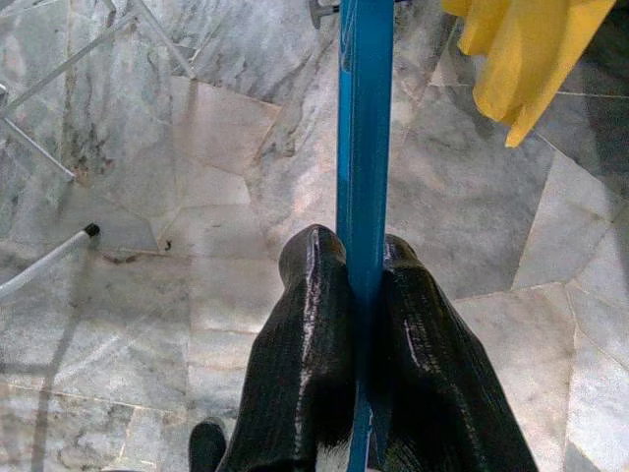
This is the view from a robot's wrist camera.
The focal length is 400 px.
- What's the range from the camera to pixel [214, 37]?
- roughly 106.6 cm
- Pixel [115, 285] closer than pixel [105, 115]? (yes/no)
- yes
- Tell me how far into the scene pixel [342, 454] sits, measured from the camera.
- roughly 6.4 cm
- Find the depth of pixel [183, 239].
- roughly 87.8 cm
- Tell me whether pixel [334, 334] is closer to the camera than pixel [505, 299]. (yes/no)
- yes
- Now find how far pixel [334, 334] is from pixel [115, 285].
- roughly 92.0 cm
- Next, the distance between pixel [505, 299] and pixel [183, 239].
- roughly 66.7 cm
